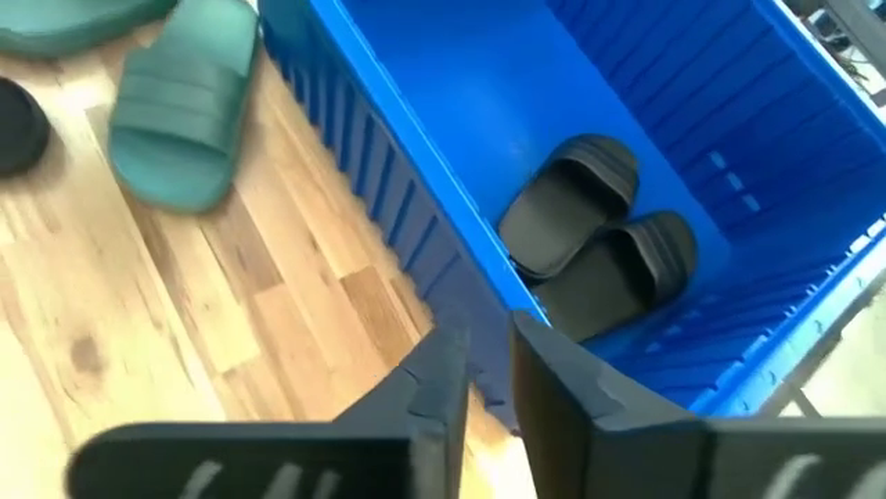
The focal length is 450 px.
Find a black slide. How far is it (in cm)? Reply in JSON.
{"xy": [576, 198], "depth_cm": 50.7}
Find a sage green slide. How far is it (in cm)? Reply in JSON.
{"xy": [176, 117], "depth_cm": 38.3}
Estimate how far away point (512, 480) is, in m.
0.413
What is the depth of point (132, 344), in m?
0.352
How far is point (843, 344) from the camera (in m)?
2.284
